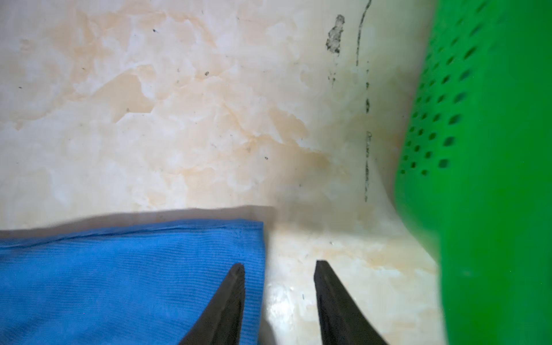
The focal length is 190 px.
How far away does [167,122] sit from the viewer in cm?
12.9

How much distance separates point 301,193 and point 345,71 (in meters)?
0.08

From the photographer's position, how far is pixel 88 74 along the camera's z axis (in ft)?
0.43

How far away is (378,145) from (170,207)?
0.14 meters

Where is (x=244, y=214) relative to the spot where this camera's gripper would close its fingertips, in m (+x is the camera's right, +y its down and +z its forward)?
(-0.021, -0.022, 0.034)

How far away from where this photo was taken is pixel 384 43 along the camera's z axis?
12.0 centimetres

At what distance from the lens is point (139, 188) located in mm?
131

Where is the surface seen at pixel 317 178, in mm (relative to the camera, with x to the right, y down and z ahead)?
(25, 6, 125)

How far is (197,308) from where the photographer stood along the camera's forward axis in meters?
0.13

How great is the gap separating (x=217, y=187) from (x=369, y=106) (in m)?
0.11

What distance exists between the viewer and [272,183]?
12.7cm

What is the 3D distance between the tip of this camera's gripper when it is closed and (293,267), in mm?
37

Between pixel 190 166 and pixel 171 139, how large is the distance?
0.070 ft

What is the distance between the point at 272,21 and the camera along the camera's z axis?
0.406ft

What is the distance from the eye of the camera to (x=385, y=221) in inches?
4.86

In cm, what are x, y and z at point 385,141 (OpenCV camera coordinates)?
(6.7, -1.6, 12.2)

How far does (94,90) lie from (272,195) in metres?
0.14

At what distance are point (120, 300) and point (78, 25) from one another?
177mm

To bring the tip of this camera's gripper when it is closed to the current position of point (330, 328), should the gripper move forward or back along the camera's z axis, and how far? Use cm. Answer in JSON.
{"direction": "back", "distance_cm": 1.7}

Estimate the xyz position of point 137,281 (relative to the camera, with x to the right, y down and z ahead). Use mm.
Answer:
(-95, 71, 130)

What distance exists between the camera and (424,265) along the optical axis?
0.12 metres

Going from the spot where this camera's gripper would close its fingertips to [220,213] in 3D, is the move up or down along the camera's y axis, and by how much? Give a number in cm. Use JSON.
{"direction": "up", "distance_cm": 2.2}
